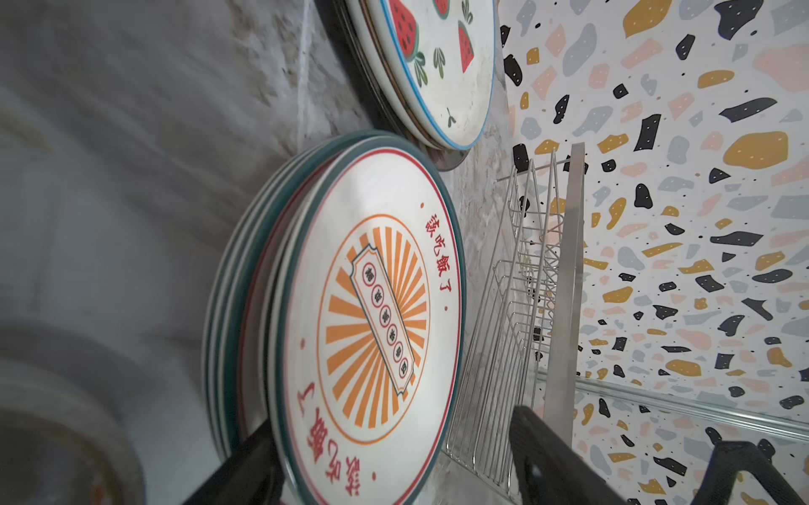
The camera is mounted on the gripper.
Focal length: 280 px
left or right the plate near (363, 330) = Left
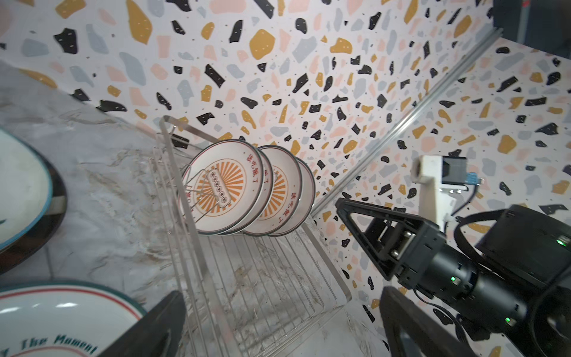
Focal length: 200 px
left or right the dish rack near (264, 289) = Left
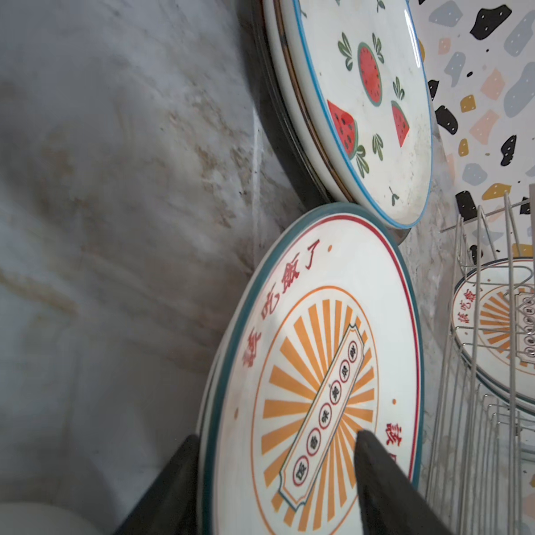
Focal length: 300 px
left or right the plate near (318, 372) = Right
